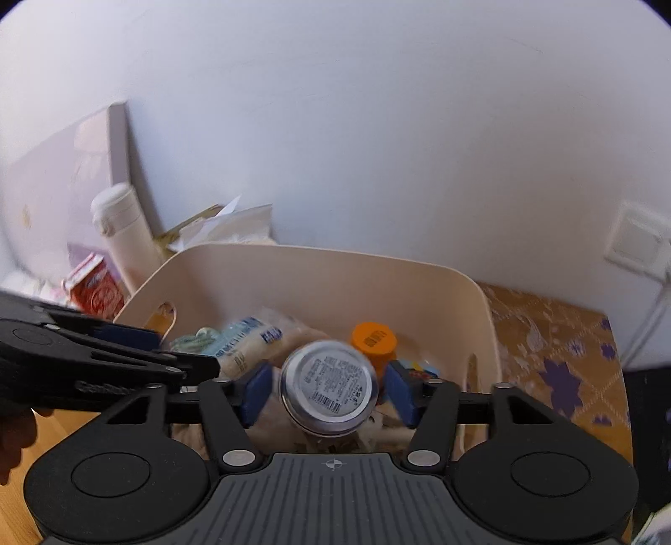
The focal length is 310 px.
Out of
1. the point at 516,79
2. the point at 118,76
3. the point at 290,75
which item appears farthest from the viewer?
the point at 118,76

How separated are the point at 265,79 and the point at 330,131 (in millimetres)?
109

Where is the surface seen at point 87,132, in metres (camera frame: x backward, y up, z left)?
(-0.397, 0.310, 0.461)

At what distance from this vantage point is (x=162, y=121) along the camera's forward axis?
0.394 metres

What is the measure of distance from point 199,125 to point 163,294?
276 mm

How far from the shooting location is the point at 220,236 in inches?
12.44

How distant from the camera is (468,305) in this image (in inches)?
9.31

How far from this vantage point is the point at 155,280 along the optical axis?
10.05 inches

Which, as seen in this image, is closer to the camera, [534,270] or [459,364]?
[459,364]

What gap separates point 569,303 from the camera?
357 mm

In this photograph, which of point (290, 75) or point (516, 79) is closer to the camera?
point (516, 79)

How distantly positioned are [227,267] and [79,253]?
610 mm

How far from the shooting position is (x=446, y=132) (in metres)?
0.292

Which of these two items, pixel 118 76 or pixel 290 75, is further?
pixel 118 76

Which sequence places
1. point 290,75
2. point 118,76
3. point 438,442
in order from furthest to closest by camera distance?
point 118,76
point 290,75
point 438,442

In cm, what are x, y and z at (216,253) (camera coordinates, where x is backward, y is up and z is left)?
(-28.0, 4.1, 10.7)

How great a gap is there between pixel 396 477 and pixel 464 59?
34.9 cm

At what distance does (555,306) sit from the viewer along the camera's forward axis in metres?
0.358

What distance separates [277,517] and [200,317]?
298 millimetres

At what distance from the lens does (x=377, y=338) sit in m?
0.238

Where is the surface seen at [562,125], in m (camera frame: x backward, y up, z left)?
(-0.229, 0.181, -0.244)

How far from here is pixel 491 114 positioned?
25.8 cm

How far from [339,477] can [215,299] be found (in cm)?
28.6
